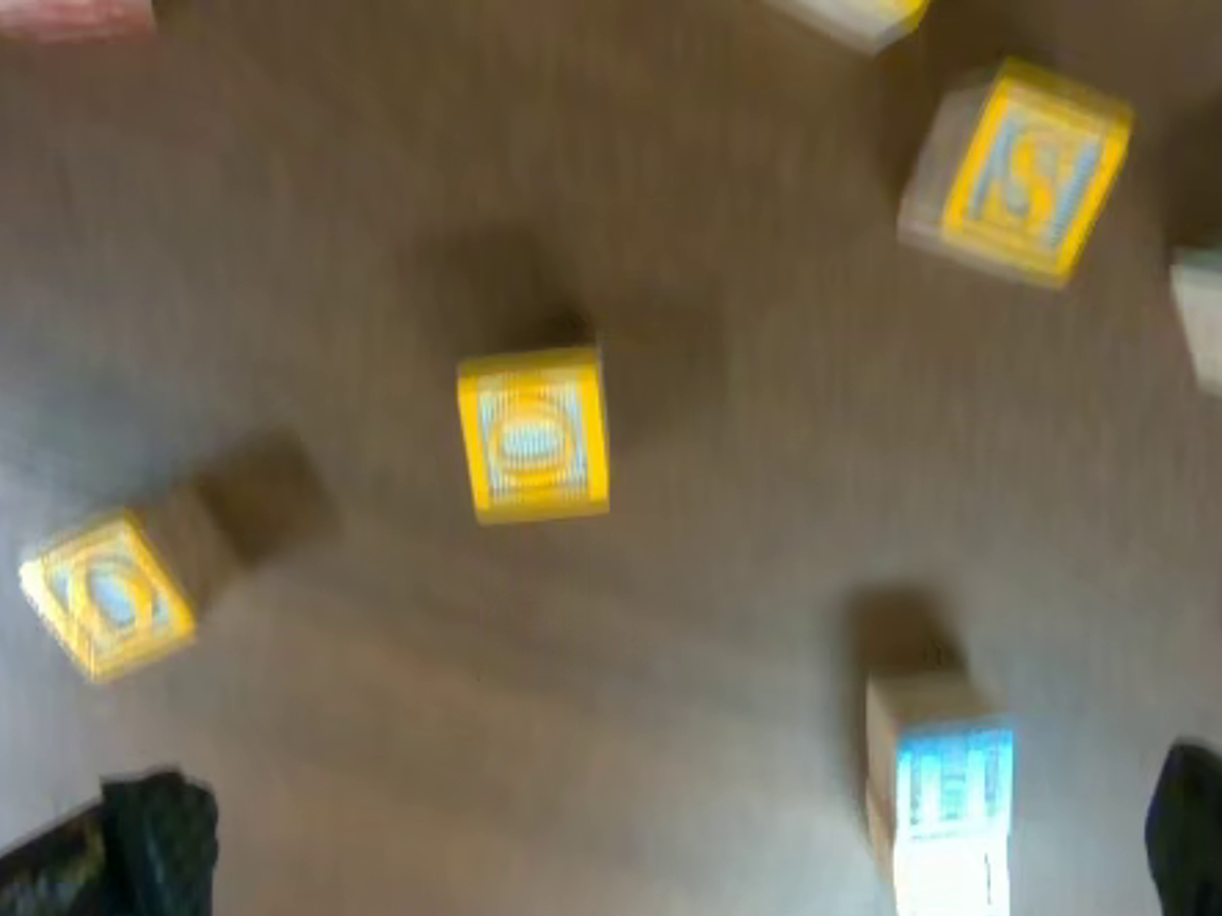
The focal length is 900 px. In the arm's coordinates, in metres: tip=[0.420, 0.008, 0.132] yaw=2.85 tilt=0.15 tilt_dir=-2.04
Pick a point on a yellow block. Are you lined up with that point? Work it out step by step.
Yellow block: at (528, 395)
Going straight down, the gripper lands at: (636, 461)
Error right in the picture ≈ -0.024 m
Error up in the picture ≈ 0.023 m
Picture right, in the arm's axes = (cos(yaw), sin(yaw)) = (cos(2.85), sin(2.85)) = (-0.958, 0.287)
Picture up, in the arm's axes = (-sin(yaw), cos(yaw)) = (-0.287, -0.958)
Move = error right · picture right + error up · picture up = -0.024 · (-0.958, 0.287) + 0.023 · (-0.287, -0.958) = (0.016, -0.029) m
Target = tip + move = (0.420, 0.008) + (0.016, -0.029) = (0.436, -0.021) m
Length of the move = √(0.016² + (-0.029)²) = 0.033 m
Lined up (within 0.02 m)? 0.033 ≥ 0.02, so no
